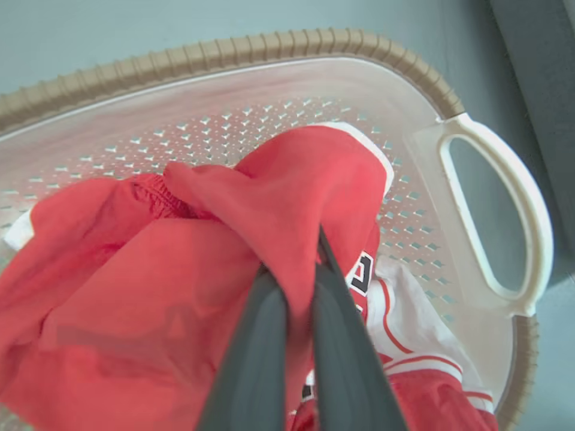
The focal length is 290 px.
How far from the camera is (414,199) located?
192 mm

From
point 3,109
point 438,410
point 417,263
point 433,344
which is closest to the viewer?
point 3,109

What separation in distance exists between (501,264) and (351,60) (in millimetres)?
335

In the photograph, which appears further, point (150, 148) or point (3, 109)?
point (150, 148)

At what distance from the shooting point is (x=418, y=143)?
0.548 feet

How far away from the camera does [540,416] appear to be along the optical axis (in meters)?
0.343

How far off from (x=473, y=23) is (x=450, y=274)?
355 millimetres

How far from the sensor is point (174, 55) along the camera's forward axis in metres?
0.118

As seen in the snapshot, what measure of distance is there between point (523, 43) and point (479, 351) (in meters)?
0.302

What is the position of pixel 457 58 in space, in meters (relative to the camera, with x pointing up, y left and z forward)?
(0.197, -0.213, 0.343)

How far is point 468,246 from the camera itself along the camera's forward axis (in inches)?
6.61

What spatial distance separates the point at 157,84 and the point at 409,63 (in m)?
0.117

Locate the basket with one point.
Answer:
(222,54)

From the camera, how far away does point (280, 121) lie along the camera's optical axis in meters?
0.192

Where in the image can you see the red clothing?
(132, 281)

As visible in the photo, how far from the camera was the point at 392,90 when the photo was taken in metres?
0.153

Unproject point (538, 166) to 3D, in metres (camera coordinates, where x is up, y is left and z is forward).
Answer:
(0.061, -0.312, 0.334)

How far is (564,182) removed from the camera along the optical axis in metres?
0.279

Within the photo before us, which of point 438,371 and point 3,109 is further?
point 438,371
